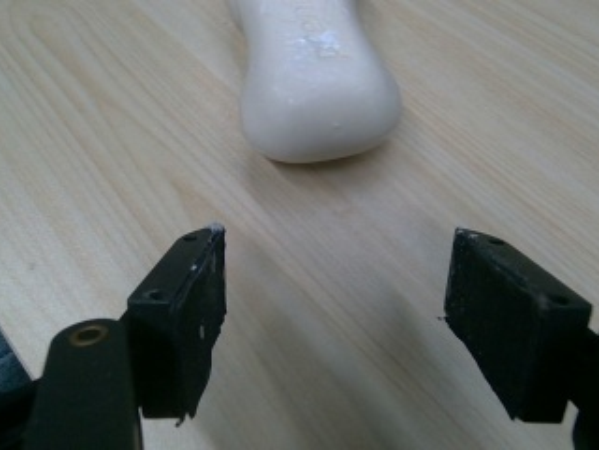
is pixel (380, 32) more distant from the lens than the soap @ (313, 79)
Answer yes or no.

yes

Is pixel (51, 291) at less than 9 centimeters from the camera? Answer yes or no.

no

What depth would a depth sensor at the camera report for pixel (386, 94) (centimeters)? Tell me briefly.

About 12.1 centimeters from the camera.

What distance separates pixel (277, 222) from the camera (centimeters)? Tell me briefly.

About 13.2 centimeters.

